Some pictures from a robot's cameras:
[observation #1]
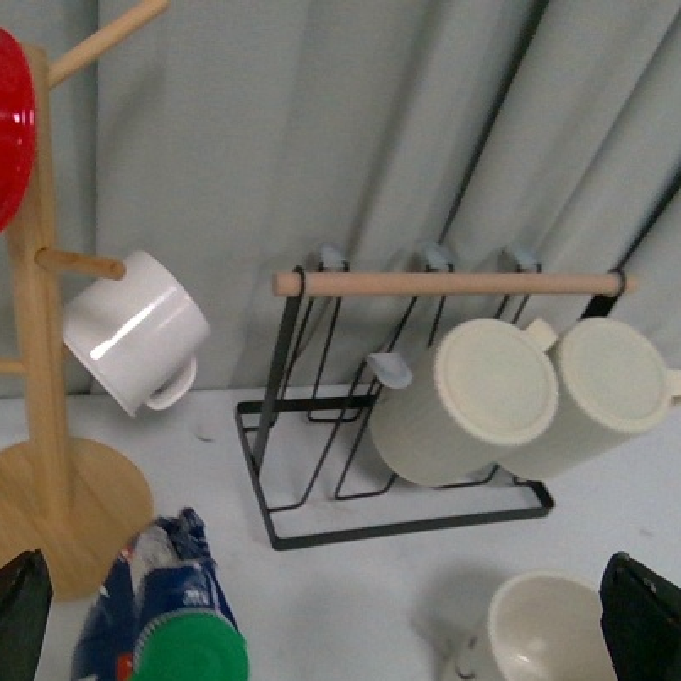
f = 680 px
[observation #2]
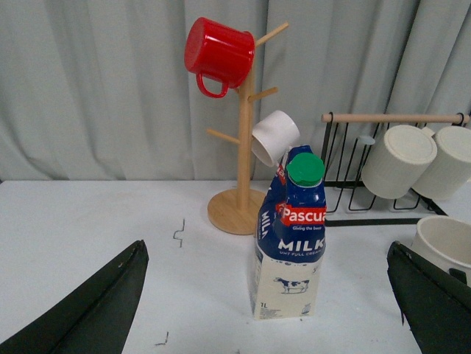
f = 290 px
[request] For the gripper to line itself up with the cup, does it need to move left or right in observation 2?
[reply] right
